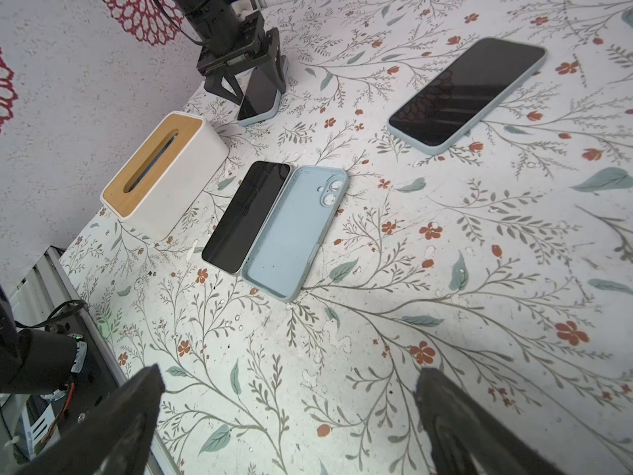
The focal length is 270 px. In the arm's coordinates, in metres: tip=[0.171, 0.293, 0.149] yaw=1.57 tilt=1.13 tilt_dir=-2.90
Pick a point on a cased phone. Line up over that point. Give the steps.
Cased phone: at (259, 102)
Where the gripper would land: (374, 409)
Gap right in the image ≈ -0.114 m
Gap up in the image ≈ 0.406 m
Image right, in the arm's axes = (cos(yaw), sin(yaw)) = (cos(1.57), sin(1.57)) = (0.001, 1.000)
Image up, in the arm's axes = (-sin(yaw), cos(yaw)) = (-1.000, 0.001)
Move = gap right * image right + gap up * image up = -0.114 * (0.001, 1.000) + 0.406 * (-1.000, 0.001) = (-0.406, -0.114) m
New position = tip + move = (0.171, 0.293) + (-0.406, -0.114) = (-0.235, 0.179) m
Distance to move = sqrt((-0.406)^2 + (-0.114)^2) = 0.422 m
Lined up to begin with (within 0.02 m)? 0.422 >= 0.02, so no
